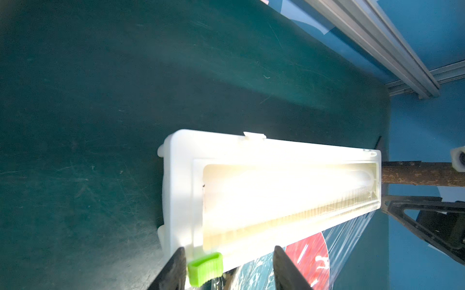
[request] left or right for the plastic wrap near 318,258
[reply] right
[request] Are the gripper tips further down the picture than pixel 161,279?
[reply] no
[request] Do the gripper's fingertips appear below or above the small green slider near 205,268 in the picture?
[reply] above
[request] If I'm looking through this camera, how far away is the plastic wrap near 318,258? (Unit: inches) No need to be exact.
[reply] roughly 11 in
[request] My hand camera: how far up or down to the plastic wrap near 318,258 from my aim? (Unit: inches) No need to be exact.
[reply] down: 7 in
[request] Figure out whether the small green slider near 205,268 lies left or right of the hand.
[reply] left
